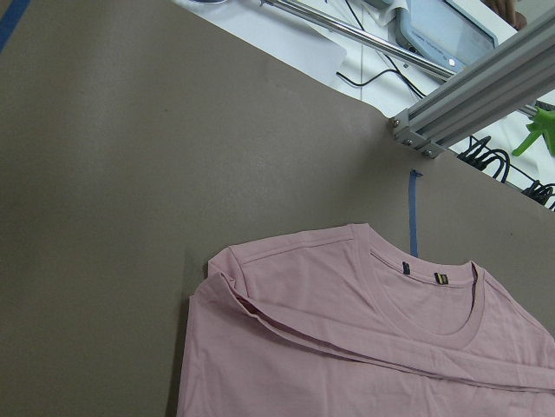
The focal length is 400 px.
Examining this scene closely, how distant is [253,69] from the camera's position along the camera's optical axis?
15.52 inches

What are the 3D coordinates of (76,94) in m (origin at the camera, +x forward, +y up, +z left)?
(0.294, 0.085, 0.147)

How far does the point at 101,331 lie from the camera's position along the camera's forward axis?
0.819ft

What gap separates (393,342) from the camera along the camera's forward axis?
364 millimetres

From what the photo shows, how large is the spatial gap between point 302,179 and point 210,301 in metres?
0.148

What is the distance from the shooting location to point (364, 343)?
34.8cm

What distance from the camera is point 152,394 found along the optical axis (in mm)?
252

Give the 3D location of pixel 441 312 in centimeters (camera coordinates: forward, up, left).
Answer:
(41.2, -10.3, -16.7)

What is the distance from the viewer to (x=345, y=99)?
0.450 m

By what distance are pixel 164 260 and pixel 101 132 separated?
4.10 inches

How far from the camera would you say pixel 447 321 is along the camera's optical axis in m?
0.411

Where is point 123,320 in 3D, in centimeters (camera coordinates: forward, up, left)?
(25.8, -7.0, 9.9)

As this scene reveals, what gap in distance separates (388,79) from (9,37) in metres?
0.572

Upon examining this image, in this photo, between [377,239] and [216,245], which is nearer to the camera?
[216,245]

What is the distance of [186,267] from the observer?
0.957ft

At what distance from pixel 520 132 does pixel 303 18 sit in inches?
22.42

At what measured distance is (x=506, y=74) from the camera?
1.195 ft

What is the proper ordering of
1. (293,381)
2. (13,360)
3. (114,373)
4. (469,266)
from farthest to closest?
(469,266) > (293,381) > (114,373) > (13,360)

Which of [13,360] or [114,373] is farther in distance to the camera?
[114,373]

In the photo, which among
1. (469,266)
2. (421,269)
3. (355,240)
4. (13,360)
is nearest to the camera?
(13,360)

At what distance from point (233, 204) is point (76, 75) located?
0.496 ft

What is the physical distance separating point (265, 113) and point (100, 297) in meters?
0.219
